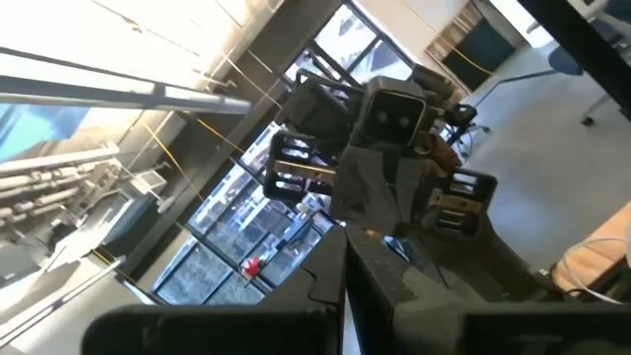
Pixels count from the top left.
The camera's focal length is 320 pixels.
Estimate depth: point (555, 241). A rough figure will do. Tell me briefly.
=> Point (555, 241) appears at a camera distance of 1.9 metres.
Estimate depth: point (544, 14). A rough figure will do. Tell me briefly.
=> Point (544, 14) appears at a camera distance of 0.5 metres.
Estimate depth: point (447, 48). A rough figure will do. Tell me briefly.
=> Point (447, 48) appears at a camera distance of 4.3 metres.
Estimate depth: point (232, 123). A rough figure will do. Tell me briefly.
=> Point (232, 123) appears at a camera distance of 4.7 metres.
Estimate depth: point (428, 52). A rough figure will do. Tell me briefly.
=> Point (428, 52) appears at a camera distance of 4.3 metres.
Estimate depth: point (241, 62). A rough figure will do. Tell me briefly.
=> Point (241, 62) appears at a camera distance of 4.6 metres.
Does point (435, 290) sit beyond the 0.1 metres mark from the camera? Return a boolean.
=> false
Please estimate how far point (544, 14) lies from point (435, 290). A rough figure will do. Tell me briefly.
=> Measured in 3D, the distance from point (544, 14) to point (435, 290) is 0.6 metres.
